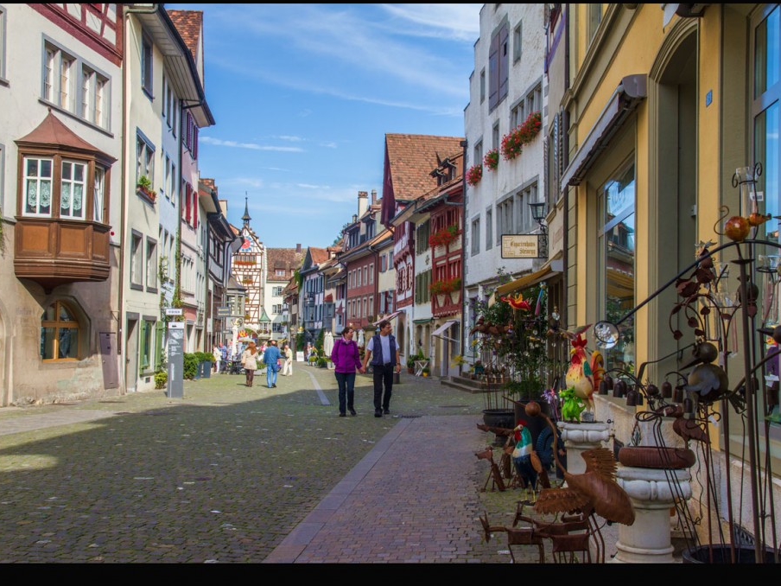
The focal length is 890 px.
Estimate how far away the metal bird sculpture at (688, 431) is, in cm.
361.1
